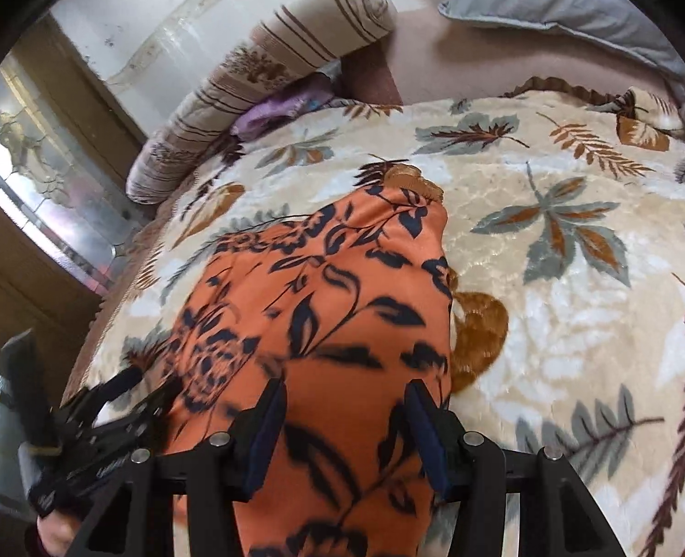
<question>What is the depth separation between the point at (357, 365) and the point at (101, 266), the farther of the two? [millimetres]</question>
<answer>Approx. 575 millimeters.</answer>
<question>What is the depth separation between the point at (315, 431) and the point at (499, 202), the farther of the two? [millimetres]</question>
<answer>Approx. 117 millimeters.</answer>
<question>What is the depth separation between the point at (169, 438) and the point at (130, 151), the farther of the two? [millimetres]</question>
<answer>Approx. 630 millimeters.</answer>
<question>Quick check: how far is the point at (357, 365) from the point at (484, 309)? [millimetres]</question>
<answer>Approx. 106 millimeters.</answer>
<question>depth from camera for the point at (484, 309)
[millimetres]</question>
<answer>Approx. 178 millimeters.</answer>
